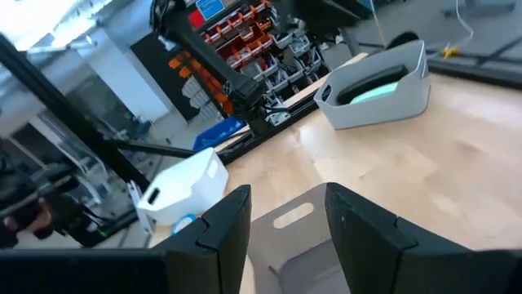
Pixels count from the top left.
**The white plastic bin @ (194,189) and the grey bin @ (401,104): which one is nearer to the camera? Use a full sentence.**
Checking the white plastic bin @ (194,189) against the grey bin @ (401,104), the one with less depth is the grey bin.

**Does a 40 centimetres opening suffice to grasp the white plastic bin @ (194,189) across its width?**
yes

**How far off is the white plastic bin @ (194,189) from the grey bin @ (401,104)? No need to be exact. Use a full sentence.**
The straight-line distance between the grey bin @ (401,104) and the white plastic bin @ (194,189) is 43 centimetres.

